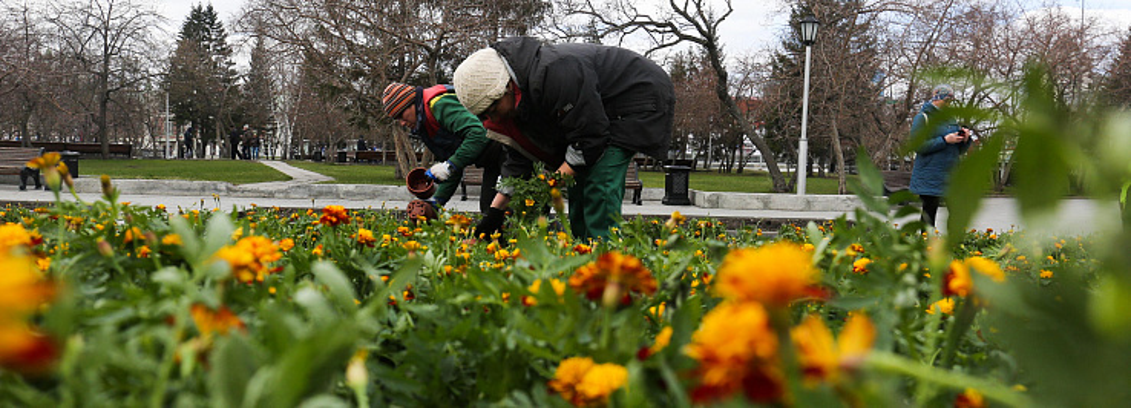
**Question:** Work out how far the bending person at [570, 118] is from the green trousers at [598, 194]. Measure in centimeters.
**Answer:** 40 centimetres

**Question:** the depth at the green trousers in centimeters?
**Answer:** 411 centimetres

**Question:** Need depth of the bending person at [570, 118] from the camera. Measure in centimeters.
**Answer:** 392 centimetres

